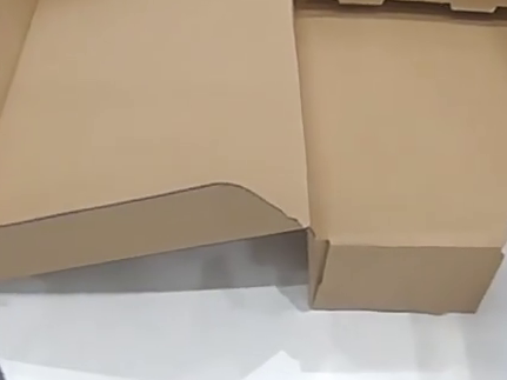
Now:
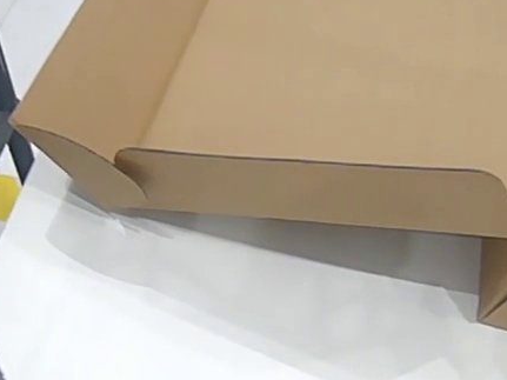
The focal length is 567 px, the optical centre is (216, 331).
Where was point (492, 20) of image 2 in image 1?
[260, 32]
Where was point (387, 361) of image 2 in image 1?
[230, 368]
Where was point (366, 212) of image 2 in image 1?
[156, 241]
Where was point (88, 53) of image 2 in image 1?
out of view
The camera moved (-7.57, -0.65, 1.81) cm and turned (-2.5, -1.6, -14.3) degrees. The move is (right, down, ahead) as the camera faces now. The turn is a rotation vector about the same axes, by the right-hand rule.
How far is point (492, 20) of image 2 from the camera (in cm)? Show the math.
Match in image 1: (260, 32)
Lens distortion: too large to triangulate
Estimated depth ~ 31.7 cm
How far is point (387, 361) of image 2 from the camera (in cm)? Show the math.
Match in image 1: (230, 368)
Lens distortion: small
Corrected for the turn = (230, 368) rotated by (2.5, 1.6, 14.3) degrees = (239, 348)
Disparity in x = 239 - 387 = -148 px
Pixels from centre = 239 - 216 = 23 px
Depth = (focal length * move right - pixels from centre * move ahead) / disparity = (567 * (-7.57) - 23 * 1.81) / (-148) = (-4292.19 - 41.63) / (-148) = -4333.82 / (-148) = 29.3 cm
